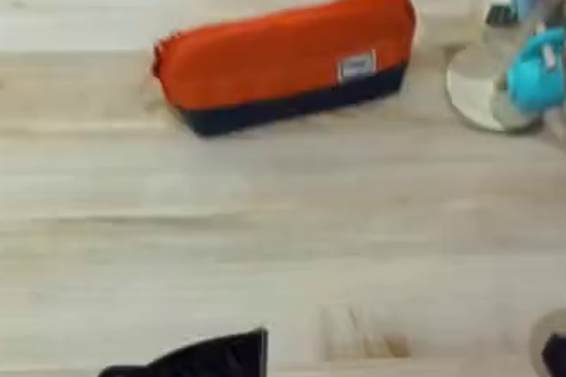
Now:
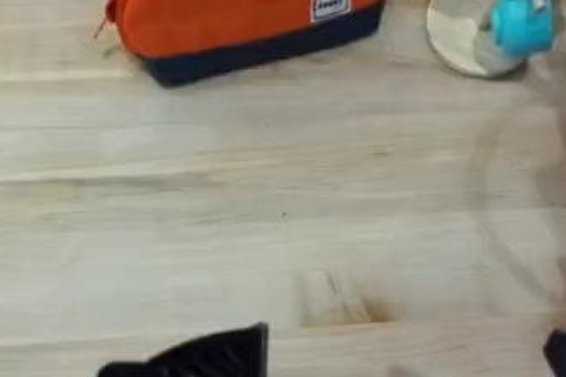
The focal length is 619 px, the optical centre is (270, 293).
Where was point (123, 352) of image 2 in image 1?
out of view
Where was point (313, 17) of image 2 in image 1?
[340, 77]
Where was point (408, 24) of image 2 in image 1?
[429, 84]
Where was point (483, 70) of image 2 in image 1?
[500, 125]
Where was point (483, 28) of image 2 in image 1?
[500, 87]
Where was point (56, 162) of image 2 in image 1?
[98, 202]
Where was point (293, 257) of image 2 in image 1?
[317, 294]
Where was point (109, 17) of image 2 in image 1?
[154, 74]
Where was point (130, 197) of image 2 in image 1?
[164, 235]
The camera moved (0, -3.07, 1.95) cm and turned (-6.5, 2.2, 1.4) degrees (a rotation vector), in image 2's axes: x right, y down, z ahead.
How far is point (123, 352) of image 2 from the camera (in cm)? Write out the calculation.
Match in image 1: out of view, so can't triangulate
Depth ≈ 49.2 cm
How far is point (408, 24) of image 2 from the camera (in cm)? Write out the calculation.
Match in image 1: (429, 84)
Lens distortion: small
With the camera's turn undone = (429, 84) rotated by (6.5, -2.2, -1.4) degrees = (404, 1)
Parallax in y = 1 − 24 = -23 px
Pixels from centre = 1 − 293 = -292 px
Depth = (focal length × move down − pixels from centre × move ahead) / parallax = (619 × (-3.07) − (-292) × 1.95) / (-23) = (-1900.33 − (-569.4)) / (-23) = -1330.93 / (-23) = 57.9 cm
